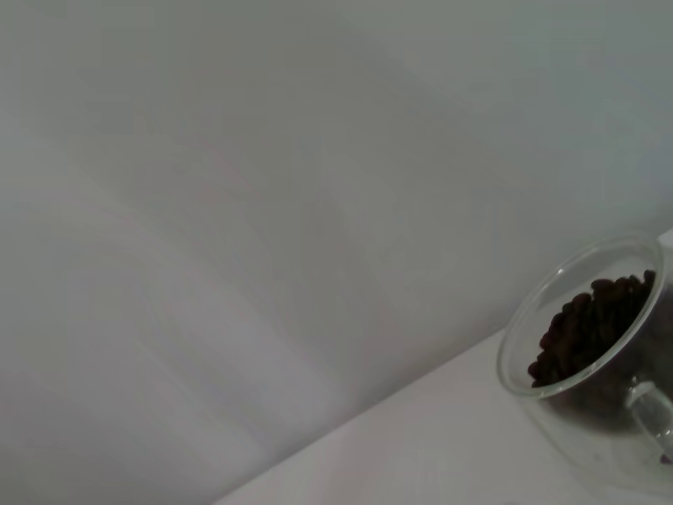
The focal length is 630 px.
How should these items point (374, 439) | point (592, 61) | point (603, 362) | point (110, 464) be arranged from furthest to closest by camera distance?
point (110, 464)
point (374, 439)
point (592, 61)
point (603, 362)

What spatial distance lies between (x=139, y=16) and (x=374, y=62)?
0.16 meters

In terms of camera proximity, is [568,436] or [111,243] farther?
[111,243]

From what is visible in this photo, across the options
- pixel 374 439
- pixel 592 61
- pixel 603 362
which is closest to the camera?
pixel 603 362

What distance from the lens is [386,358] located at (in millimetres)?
568

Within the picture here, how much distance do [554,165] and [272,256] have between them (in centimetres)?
23.5

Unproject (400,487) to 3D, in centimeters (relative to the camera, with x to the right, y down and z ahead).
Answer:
(3.9, 16.2, 44.5)

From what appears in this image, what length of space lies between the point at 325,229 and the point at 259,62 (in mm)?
137

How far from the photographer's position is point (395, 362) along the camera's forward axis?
1.863 feet

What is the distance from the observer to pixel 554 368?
271 millimetres

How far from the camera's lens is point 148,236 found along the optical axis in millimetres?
554

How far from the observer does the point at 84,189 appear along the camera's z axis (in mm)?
540

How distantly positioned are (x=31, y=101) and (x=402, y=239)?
30.5 centimetres

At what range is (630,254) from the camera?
10.43 inches

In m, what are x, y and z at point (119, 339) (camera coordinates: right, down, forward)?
(-0.228, 0.087, 0.653)

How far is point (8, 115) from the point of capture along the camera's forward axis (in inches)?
20.03

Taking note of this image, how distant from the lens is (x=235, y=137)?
0.47m

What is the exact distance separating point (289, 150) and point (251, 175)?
4.1 centimetres

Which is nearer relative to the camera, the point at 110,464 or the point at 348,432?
the point at 348,432

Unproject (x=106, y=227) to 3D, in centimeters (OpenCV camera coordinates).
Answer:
(-20.7, -2.3, 56.1)

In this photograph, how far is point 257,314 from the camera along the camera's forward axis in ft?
1.90

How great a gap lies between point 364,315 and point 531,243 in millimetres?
158

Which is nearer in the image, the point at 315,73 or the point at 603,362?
the point at 603,362
